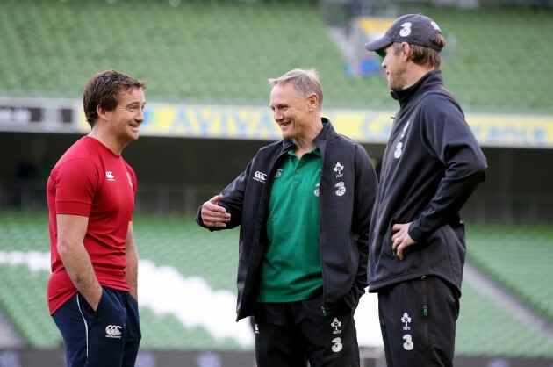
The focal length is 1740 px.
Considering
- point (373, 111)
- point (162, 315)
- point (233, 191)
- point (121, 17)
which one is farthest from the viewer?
point (121, 17)

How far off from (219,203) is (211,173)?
27592 millimetres

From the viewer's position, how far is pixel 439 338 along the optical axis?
23.1ft

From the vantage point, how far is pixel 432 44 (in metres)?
7.39

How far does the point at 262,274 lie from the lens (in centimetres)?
822

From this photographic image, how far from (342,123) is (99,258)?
2338 cm

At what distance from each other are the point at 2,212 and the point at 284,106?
24000 millimetres

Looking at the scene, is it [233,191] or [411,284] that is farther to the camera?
[233,191]

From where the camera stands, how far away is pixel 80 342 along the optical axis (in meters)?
7.77

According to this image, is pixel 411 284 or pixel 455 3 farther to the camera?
pixel 455 3

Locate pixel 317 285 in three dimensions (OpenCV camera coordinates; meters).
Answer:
(0.19, 0.47, 8.03)

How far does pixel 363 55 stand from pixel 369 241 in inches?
1207

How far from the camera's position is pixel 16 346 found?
868 inches

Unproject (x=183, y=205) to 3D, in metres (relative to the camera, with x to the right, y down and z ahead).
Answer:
(-1.77, 0.42, 32.97)

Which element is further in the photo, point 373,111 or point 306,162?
point 373,111

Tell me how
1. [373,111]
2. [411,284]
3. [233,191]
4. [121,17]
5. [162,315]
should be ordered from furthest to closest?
[121,17]
[373,111]
[162,315]
[233,191]
[411,284]

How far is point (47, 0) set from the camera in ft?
132

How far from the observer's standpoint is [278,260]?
816cm

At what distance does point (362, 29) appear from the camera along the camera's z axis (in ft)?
127

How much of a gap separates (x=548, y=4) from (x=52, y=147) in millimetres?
15565

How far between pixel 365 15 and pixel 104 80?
32.8 meters

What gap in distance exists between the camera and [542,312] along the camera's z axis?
92.2 feet

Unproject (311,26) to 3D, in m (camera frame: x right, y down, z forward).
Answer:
(0.82, -3.71, 41.22)
